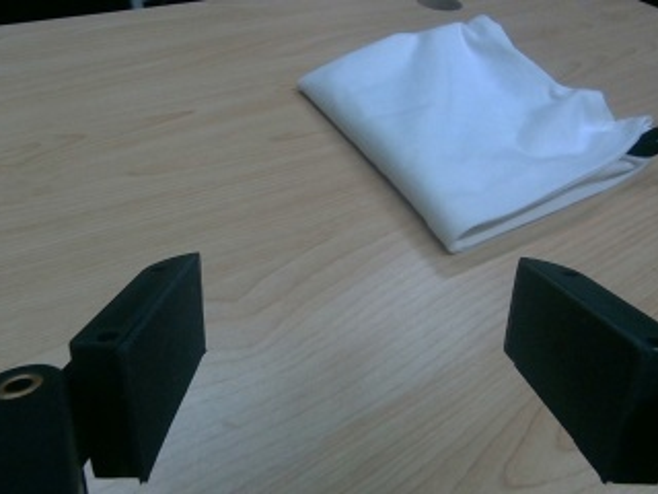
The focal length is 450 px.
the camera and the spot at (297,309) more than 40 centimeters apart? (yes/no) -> No
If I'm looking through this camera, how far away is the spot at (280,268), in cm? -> 21.6 centimeters
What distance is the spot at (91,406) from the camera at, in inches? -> 2.6 inches
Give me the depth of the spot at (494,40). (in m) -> 0.328 meters
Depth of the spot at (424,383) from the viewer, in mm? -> 182 millimeters
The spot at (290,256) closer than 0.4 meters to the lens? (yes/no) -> Yes
